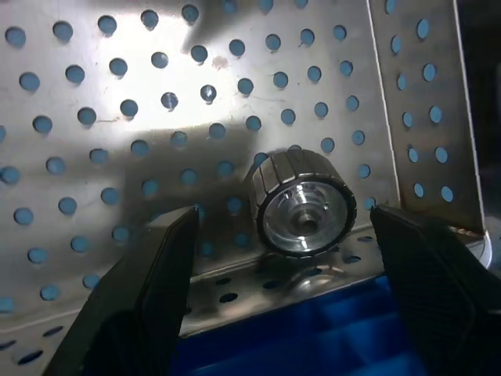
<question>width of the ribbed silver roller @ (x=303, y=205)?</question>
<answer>I'd say 37 millimeters.</answer>
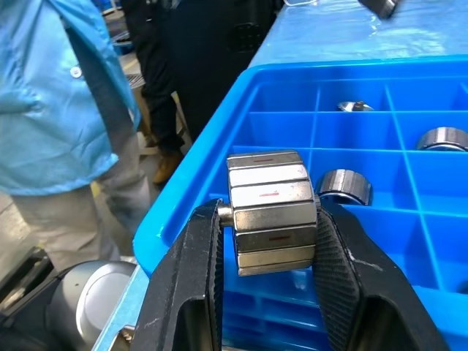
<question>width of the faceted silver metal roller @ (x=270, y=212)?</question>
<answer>I'd say 28 millimeters.</answer>
